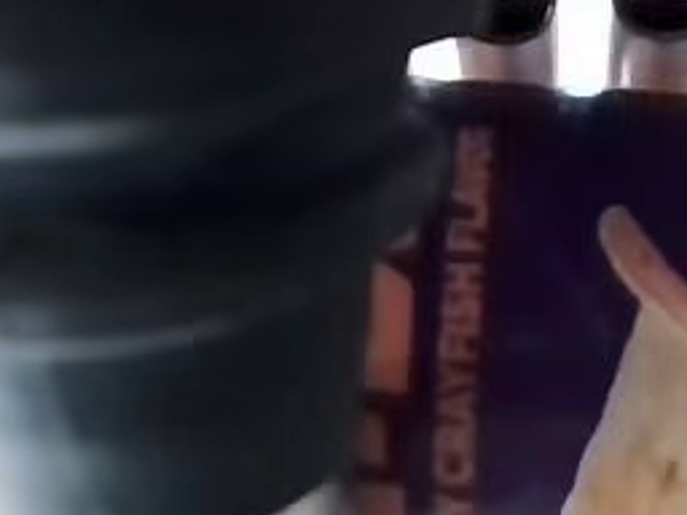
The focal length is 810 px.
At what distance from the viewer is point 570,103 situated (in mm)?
86

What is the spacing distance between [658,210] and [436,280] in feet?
0.08

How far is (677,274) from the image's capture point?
7.6 cm

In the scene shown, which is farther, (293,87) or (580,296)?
(580,296)

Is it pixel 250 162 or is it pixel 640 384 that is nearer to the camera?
pixel 250 162

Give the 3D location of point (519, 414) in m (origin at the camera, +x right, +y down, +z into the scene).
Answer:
(0.017, 0.015, 0.077)

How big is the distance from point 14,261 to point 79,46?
1.4cm

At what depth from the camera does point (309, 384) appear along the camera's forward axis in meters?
0.06

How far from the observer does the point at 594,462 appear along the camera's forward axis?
0.08 m

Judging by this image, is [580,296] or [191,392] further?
[580,296]

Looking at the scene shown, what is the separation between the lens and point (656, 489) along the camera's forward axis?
0.07 m

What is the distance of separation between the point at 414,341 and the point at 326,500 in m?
0.02

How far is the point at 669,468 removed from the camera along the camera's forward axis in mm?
74

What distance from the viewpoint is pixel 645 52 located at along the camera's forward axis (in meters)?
0.12

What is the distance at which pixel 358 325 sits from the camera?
0.06 m

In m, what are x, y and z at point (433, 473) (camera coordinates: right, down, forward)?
(0.009, 0.022, 0.079)

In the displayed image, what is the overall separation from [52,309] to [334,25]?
0.94 inches

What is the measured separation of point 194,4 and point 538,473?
0.175 ft

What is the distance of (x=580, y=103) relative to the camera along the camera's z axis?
0.283 feet

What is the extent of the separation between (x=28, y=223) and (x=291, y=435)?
0.02m

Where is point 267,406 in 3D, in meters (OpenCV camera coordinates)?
(-0.005, 0.011, 0.060)
